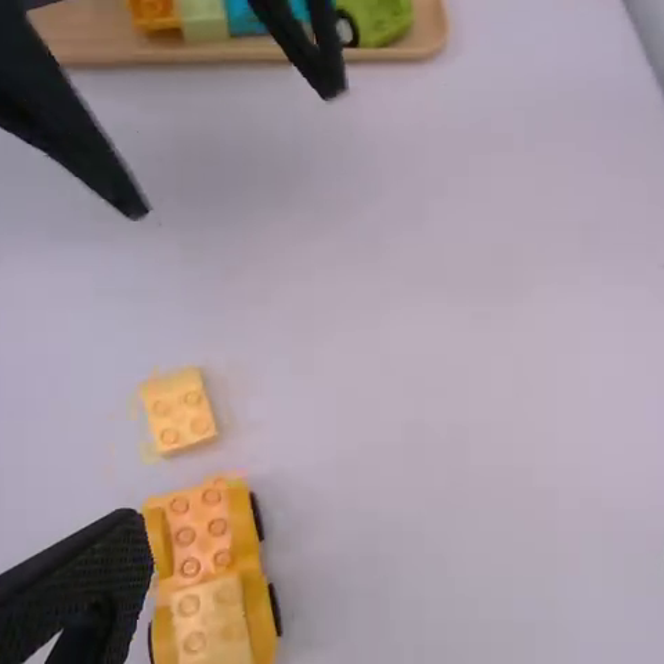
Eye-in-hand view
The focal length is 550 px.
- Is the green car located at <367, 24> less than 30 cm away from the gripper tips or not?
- no
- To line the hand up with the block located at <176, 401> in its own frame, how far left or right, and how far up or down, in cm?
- left: 13.0 cm, down: 9.2 cm
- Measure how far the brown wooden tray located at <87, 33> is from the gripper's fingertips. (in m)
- around 0.439 m
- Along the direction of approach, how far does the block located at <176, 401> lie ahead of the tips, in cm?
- around 18.7 cm
